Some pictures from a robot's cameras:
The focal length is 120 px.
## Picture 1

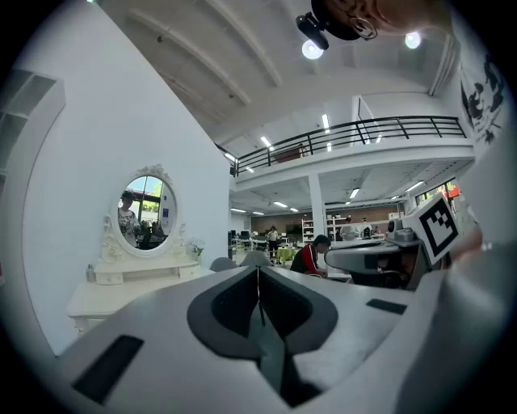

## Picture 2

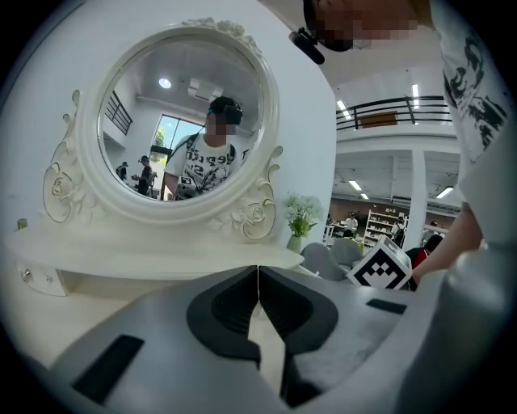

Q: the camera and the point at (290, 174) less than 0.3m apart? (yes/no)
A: no
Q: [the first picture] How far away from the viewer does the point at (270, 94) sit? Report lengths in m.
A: approx. 3.20m
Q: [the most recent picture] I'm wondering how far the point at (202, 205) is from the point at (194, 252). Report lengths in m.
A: approx. 0.11m
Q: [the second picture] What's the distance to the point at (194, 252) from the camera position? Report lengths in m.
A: approx. 0.26m
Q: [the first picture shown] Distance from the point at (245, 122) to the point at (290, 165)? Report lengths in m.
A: approx. 2.85m
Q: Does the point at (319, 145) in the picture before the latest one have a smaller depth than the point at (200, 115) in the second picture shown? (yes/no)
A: no
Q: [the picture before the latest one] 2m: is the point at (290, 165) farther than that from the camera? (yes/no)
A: yes
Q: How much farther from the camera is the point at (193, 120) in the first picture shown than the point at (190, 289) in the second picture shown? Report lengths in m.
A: 1.10m
